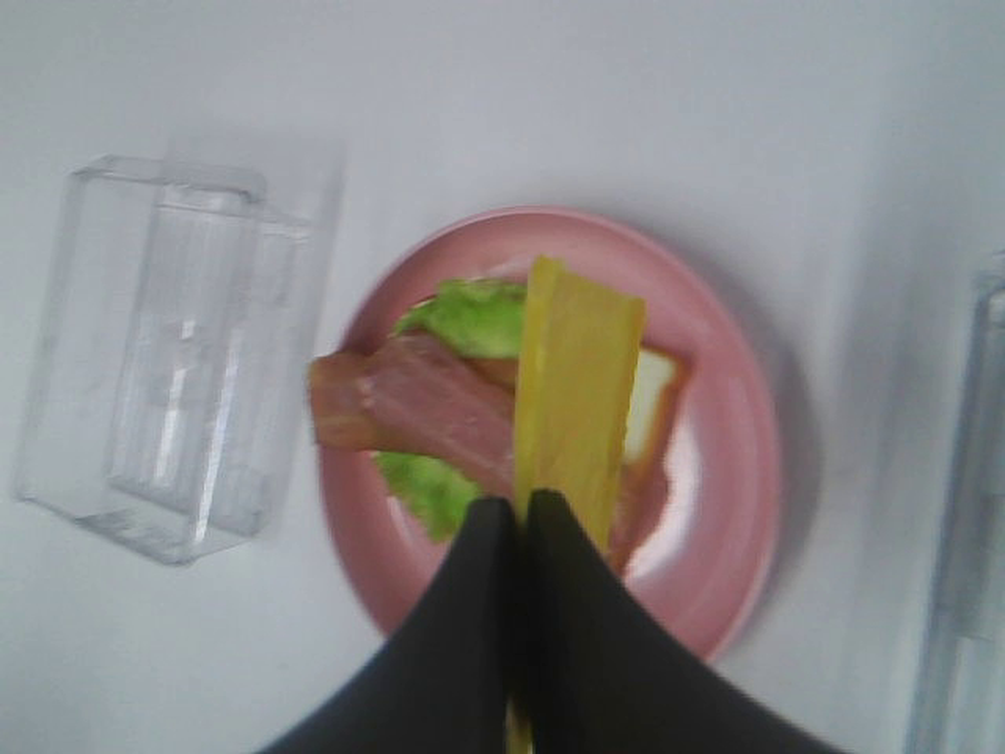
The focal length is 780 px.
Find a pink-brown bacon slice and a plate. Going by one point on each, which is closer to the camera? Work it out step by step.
Pink-brown bacon slice: at (410, 399), depth ~ 34.2 cm
Plate: at (696, 572), depth ~ 30.9 cm
Compare the depths: 30.9 < 34.2
Answer: plate
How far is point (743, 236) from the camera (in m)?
0.32
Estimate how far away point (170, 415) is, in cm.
45.0
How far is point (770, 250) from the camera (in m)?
0.32
